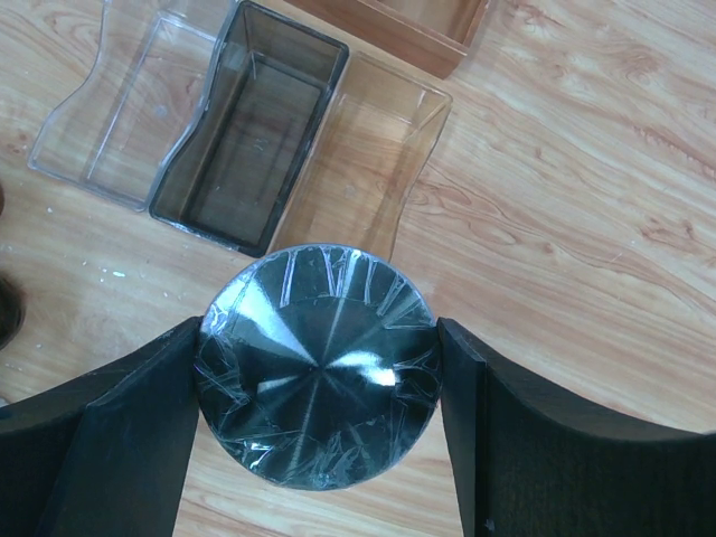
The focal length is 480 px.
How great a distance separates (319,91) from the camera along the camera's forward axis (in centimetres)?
39.0

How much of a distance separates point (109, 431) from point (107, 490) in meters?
0.010

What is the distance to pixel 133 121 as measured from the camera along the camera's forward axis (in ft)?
1.200

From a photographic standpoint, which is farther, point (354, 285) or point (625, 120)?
point (625, 120)

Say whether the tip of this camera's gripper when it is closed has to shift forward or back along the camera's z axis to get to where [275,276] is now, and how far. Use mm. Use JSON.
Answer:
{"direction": "back", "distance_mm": 19}

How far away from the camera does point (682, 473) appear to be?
0.152 feet

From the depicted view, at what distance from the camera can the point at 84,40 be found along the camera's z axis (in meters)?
0.360

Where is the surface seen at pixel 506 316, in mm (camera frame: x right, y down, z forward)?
(126, 41, 415)

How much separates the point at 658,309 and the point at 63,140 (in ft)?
1.708

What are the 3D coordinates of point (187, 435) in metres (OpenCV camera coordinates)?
(-0.044, 0.043, 0.123)

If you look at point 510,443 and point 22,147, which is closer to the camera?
point 510,443

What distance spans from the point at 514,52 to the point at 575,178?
0.123 metres

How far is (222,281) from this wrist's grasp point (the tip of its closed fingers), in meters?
0.246

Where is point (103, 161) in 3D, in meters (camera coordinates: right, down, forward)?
(-0.196, -0.082, 0.362)

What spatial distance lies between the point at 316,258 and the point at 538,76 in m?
0.376

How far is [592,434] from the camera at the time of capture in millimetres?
60

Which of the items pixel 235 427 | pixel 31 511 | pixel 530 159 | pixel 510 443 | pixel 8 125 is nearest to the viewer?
pixel 31 511

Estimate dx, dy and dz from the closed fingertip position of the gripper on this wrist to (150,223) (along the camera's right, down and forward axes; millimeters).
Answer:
(-150, -54, 218)

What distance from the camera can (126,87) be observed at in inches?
14.38

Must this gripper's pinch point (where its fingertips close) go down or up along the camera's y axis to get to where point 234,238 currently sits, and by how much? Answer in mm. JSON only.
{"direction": "up", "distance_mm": 42}

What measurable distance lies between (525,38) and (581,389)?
0.311 meters

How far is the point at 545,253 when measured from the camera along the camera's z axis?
423 millimetres

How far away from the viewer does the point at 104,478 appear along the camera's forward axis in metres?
0.080

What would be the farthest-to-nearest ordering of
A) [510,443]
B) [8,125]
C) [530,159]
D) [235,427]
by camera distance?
[530,159] > [8,125] > [235,427] > [510,443]

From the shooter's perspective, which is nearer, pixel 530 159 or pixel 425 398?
pixel 425 398

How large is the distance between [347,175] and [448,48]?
0.399ft

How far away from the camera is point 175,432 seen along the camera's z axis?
114 mm
